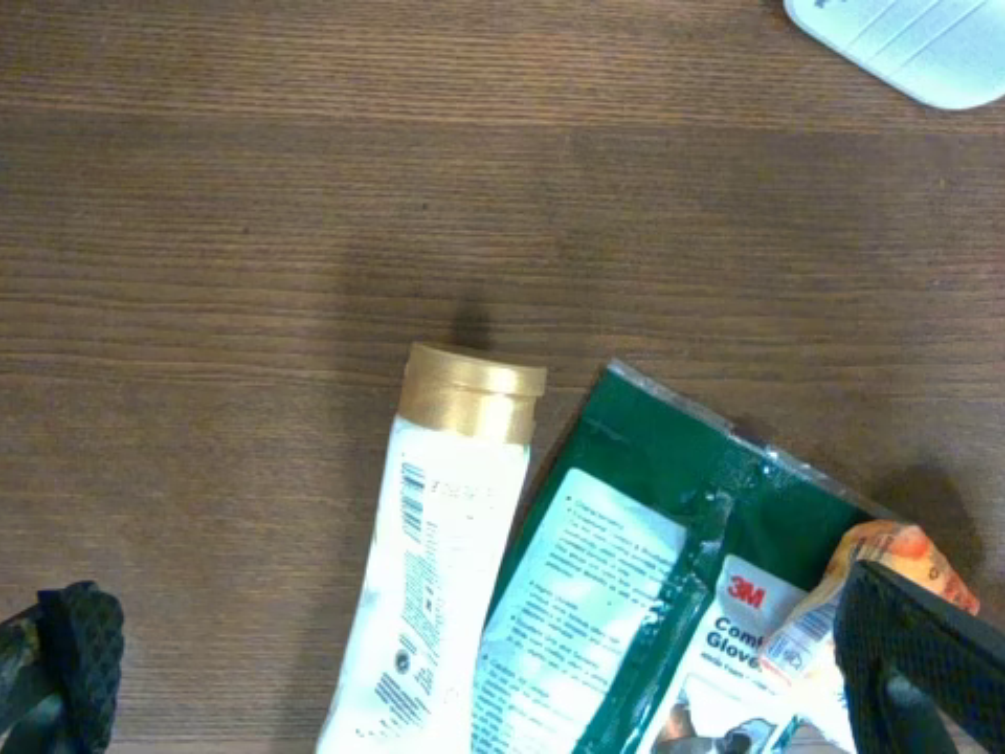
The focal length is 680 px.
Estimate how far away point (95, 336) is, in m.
0.265
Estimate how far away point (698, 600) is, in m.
0.259
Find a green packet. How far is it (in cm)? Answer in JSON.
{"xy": [687, 524], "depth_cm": 26.2}
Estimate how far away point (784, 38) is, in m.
0.266
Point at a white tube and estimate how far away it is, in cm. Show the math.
Position in the image: (459, 451)
Edge pixels: (372, 548), (495, 573)
Span in the image = √((495 - 372)² + (573 - 548)²) = 126 px
True span ≈ 4.3 cm
Depth = focal length × true span / span in the image = 680 × 4.3 / 126 = 23.2 cm
